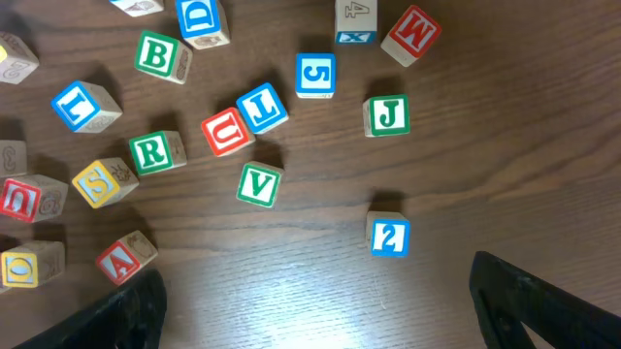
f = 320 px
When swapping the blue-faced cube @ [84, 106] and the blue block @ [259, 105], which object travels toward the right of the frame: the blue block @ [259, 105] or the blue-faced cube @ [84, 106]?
The blue-faced cube.
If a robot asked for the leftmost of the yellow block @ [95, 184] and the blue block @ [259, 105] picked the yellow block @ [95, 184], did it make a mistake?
No.
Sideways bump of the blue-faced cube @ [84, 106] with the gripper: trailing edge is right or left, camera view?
Right.
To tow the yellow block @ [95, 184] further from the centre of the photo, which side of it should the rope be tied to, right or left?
Left.
